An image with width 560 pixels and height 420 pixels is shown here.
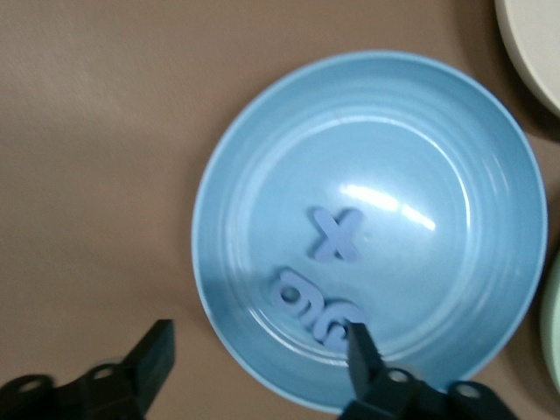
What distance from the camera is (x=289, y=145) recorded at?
18.5 cm

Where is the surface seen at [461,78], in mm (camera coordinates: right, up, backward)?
(92, 70, -174)

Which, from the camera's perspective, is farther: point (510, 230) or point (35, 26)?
point (510, 230)

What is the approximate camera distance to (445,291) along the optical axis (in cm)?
20.9

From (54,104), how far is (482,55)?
0.800ft

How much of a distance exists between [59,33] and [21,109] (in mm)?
44

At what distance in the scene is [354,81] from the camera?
17.6 centimetres

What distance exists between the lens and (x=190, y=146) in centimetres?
18.8

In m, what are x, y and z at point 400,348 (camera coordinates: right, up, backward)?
(0.072, -0.083, -0.208)

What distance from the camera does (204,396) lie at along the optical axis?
0.674 feet

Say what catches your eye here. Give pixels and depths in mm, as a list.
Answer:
- blue plate (490, 175): 197 mm

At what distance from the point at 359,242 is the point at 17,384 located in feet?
0.533

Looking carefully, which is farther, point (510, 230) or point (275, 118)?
point (510, 230)

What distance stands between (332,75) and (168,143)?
0.311 ft

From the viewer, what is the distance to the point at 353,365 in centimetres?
13.6

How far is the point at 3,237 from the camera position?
0.598 ft

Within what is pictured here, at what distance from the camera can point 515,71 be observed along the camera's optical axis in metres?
0.205

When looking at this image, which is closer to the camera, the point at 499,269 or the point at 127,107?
the point at 127,107
